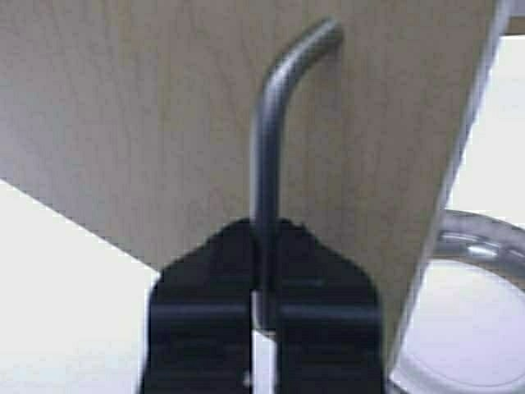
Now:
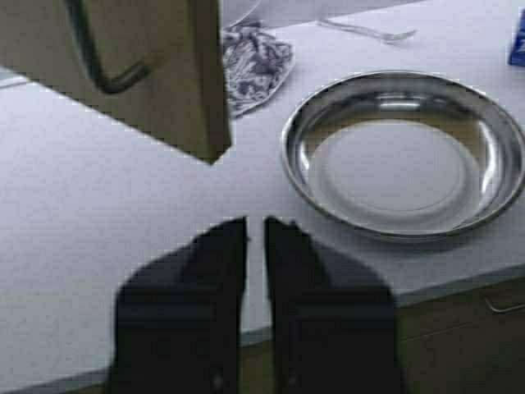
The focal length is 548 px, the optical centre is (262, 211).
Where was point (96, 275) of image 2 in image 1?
out of view
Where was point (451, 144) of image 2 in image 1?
out of view
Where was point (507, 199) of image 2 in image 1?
out of view
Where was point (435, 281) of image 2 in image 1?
out of view
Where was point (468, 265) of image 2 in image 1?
out of view
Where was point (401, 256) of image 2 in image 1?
out of view
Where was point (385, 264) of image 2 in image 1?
out of view
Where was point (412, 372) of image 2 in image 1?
out of view
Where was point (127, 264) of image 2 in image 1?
out of view
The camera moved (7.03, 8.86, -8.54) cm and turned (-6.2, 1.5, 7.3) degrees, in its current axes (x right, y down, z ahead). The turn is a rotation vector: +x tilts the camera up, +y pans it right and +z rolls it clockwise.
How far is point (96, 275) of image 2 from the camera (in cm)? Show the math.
Same point in image 1: out of view, so can't triangulate
Depth: about 64.2 cm
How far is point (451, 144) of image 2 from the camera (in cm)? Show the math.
Same point in image 1: out of view, so can't triangulate
Depth: about 74.0 cm
